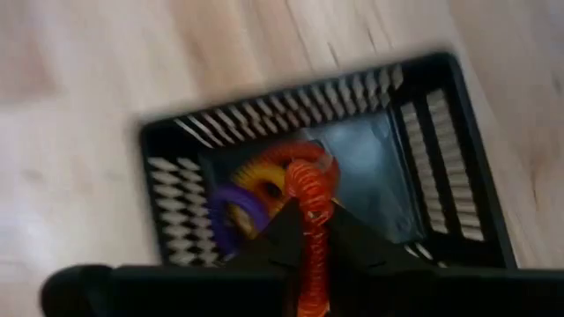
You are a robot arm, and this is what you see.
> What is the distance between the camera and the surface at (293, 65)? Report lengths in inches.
approximately 7.5 in
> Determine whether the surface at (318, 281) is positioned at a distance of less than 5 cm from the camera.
no
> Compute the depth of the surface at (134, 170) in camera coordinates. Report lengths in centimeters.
approximately 19.0 cm
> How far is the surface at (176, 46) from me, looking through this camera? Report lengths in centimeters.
approximately 19.4 cm
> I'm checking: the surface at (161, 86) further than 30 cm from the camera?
no
